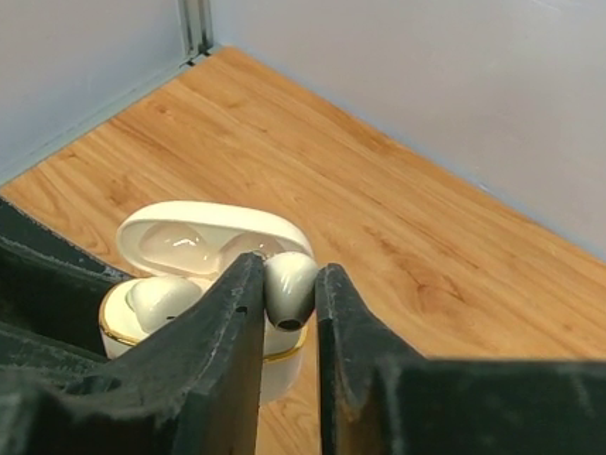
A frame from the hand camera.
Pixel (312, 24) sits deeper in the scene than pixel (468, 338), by 13.7 cm.
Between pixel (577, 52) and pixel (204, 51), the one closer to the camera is pixel (577, 52).
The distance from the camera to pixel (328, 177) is 69.5 cm.
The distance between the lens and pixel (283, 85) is 79.3 cm.
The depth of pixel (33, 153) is 72.6 cm.
